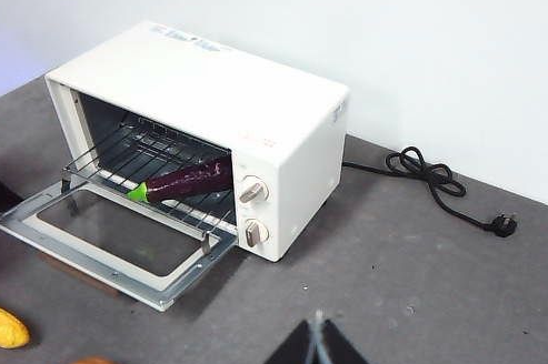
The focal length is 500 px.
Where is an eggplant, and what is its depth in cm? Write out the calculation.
Position in the image: (211, 175)
Edges: (177, 170), (184, 197)
Size in the image = √((184 − 177)² + (197 − 170)²) = 28 px
Physical size ≈ 3.7 cm
Distance from the camera = focal length × physical size / size in the image = 500 × 3.7 / 28 = 66.1 cm
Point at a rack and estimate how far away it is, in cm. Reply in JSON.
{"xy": [145, 150], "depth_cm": 85.4}
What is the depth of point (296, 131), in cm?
62.0
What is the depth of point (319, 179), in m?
0.733
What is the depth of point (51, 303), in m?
0.660
